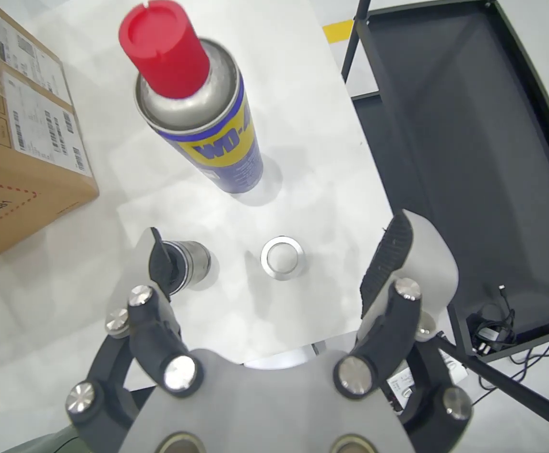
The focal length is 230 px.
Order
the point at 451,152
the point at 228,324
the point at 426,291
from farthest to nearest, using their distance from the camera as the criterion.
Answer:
the point at 451,152 → the point at 228,324 → the point at 426,291

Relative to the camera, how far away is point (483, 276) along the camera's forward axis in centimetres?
43.1

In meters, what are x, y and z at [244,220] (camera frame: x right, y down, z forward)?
(-0.039, -0.008, 0.281)

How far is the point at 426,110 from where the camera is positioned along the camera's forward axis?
1.519 ft

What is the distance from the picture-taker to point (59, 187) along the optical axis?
0.237 metres

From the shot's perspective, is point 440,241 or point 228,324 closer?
point 440,241

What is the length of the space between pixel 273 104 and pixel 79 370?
419mm

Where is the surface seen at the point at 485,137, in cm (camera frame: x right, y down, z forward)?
(45.8, -19.4, 44.9)

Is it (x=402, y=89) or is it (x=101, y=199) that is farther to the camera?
(x=402, y=89)

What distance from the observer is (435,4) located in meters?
0.477

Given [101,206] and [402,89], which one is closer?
[101,206]

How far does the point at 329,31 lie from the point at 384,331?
1.274m

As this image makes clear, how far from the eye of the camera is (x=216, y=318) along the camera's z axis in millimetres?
275

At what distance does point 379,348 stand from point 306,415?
0.091ft

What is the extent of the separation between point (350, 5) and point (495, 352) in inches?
54.24

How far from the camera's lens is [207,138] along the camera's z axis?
0.447 ft

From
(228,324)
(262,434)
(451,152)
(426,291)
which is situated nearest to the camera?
(262,434)

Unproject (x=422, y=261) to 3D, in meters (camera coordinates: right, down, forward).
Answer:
(0.053, 0.013, 0.081)

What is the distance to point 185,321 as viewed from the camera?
0.906ft

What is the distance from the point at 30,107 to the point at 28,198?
10.1cm

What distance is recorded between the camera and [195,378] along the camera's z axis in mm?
56

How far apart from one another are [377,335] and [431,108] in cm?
58.2

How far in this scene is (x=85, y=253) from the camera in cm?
28.7
